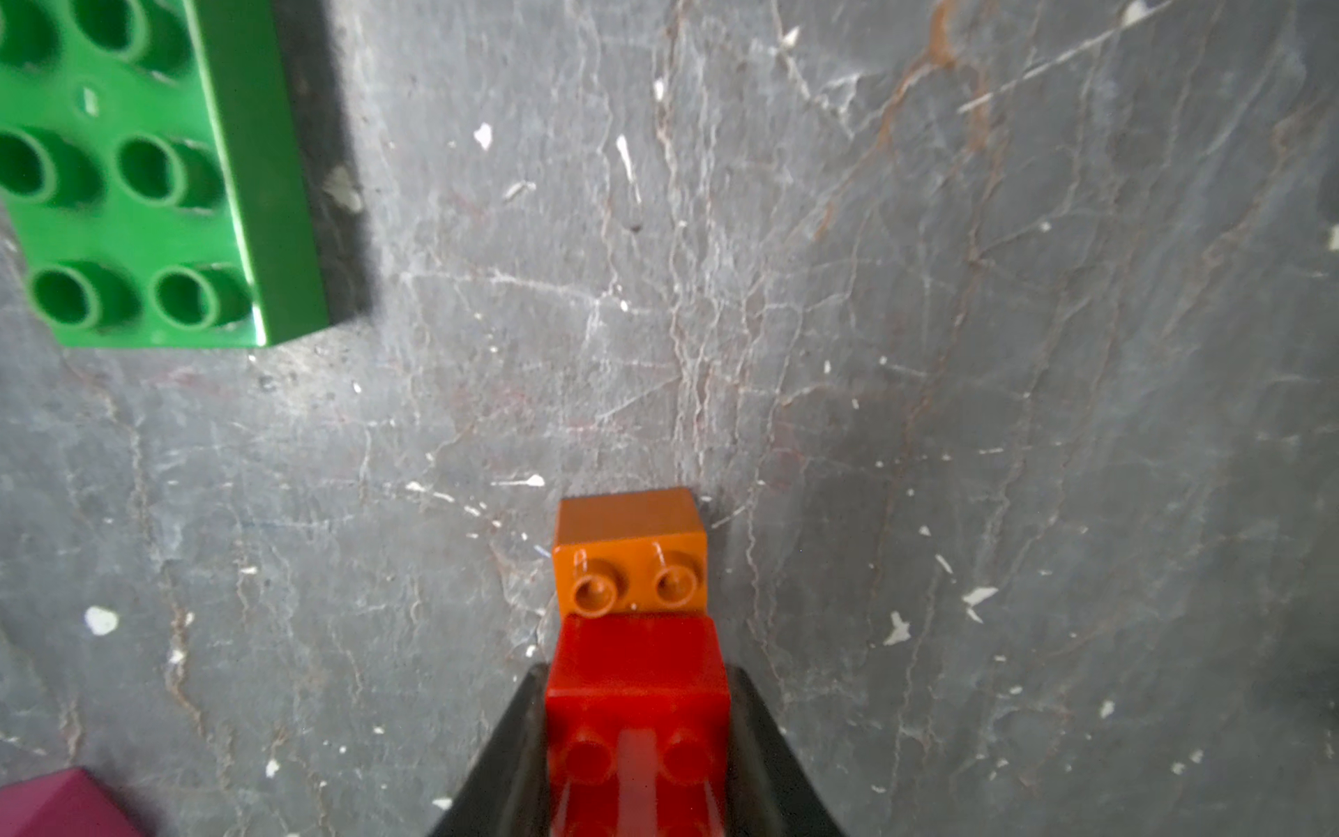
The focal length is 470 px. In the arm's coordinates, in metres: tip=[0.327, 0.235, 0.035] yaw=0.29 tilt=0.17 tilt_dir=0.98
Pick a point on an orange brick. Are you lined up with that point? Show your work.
Orange brick: at (630, 542)
Where the gripper would land: (647, 687)
Gap right in the picture: about -0.002 m
Gap up in the picture: about 0.027 m
Picture right, in the arm's axes = (cos(yaw), sin(yaw)) = (cos(0.29), sin(0.29)) = (0.958, 0.286)
Picture up, in the arm's axes = (-sin(yaw), cos(yaw)) = (-0.286, 0.958)
Move = gap right * picture right + gap up * picture up = -0.002 * (0.958, 0.286) + 0.027 * (-0.286, 0.958) = (-0.010, 0.025) m
Goal = tip + move = (0.327, 0.235) + (-0.010, 0.025) = (0.317, 0.260) m
Distance to move = sqrt((-0.010)^2 + 0.025^2) = 0.027 m
Lined up (within 0.02 m)? 0.027 >= 0.02, so no
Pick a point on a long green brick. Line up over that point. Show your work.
Long green brick: at (150, 167)
Where the gripper would land: (647, 687)
Gap right in the picture: about -0.071 m
Gap up in the picture: about 0.089 m
Picture right, in the arm's axes = (cos(yaw), sin(yaw)) = (cos(0.29), sin(0.29)) = (0.958, 0.286)
Picture up, in the arm's axes = (-sin(yaw), cos(yaw)) = (-0.286, 0.958)
Move = gap right * picture right + gap up * picture up = -0.071 * (0.958, 0.286) + 0.089 * (-0.286, 0.958) = (-0.093, 0.065) m
Goal = tip + move = (0.327, 0.235) + (-0.093, 0.065) = (0.234, 0.300) m
Distance to move = sqrt((-0.093)^2 + 0.065^2) = 0.113 m
Lined up already (within 0.02 m)? 0.113 >= 0.02, so no
